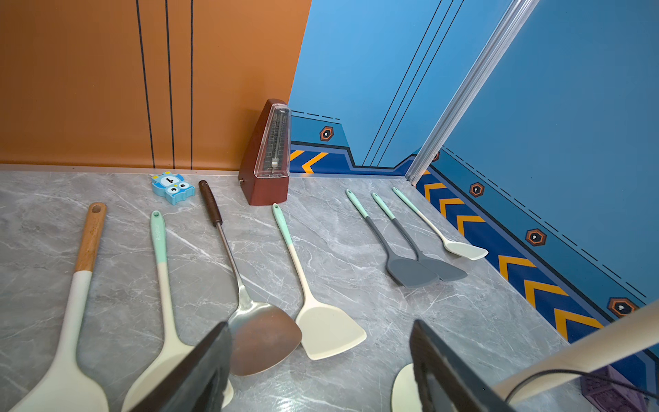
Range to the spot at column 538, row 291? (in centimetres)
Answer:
64.1
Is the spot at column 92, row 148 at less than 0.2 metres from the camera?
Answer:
no
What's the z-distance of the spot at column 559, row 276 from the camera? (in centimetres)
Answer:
60.5
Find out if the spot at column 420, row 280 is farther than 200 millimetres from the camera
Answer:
yes
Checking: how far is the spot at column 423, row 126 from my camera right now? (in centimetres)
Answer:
82.5
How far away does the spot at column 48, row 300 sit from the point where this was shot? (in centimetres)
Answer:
27.4
